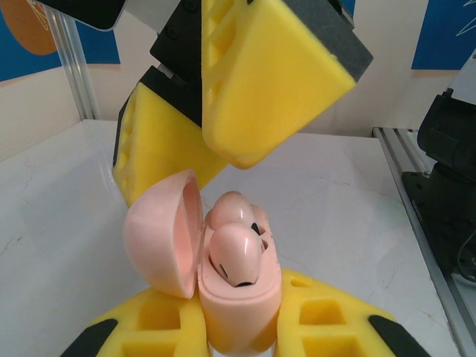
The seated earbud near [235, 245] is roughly 0.5 inches across.
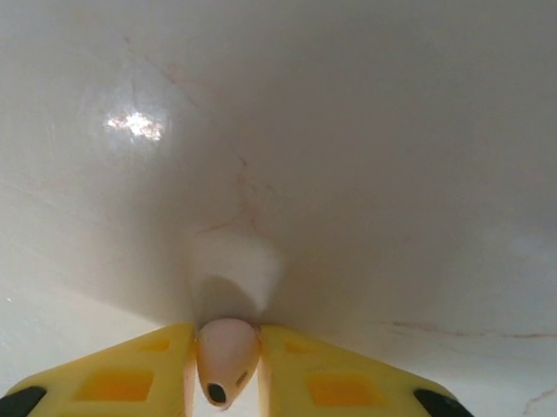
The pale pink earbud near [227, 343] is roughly 0.5 inches across.
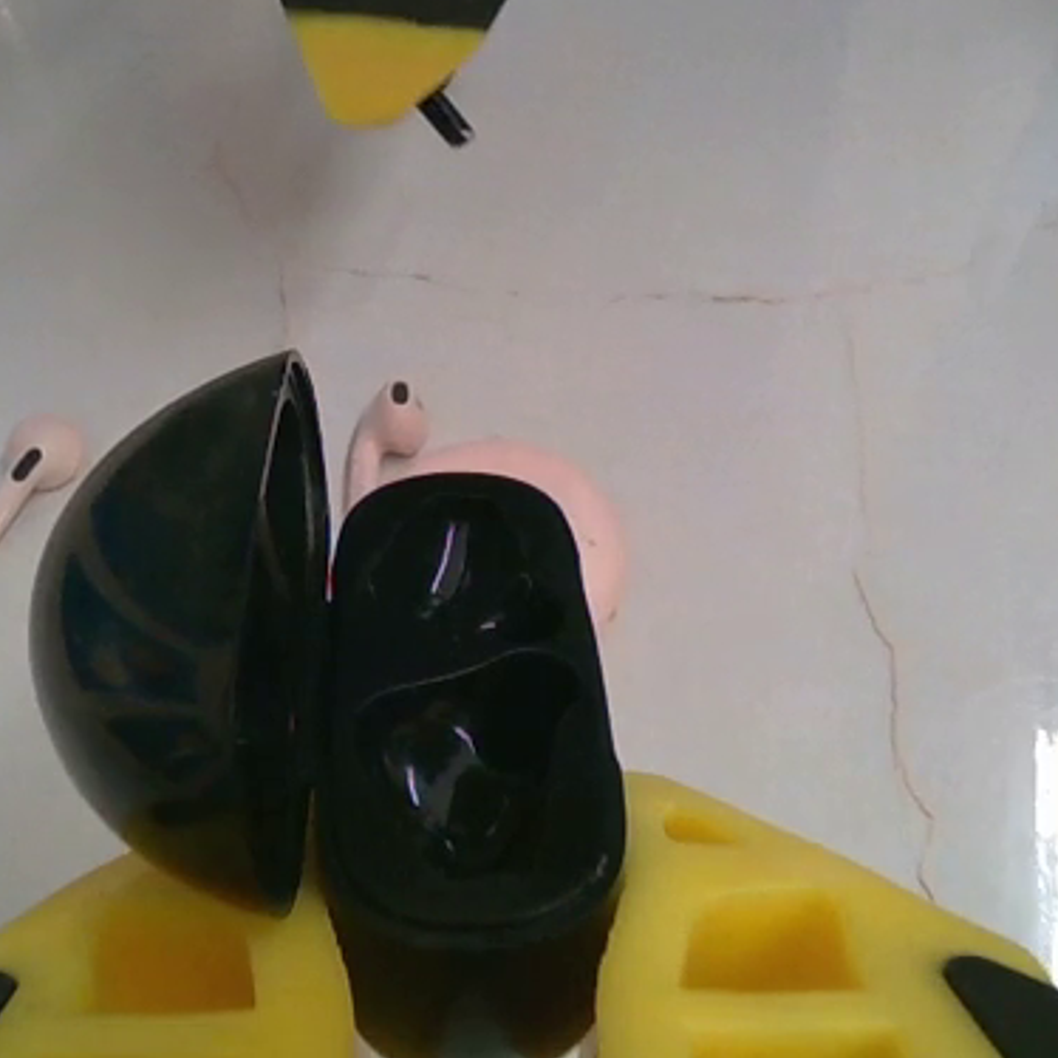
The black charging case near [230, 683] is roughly 1.7 inches across.
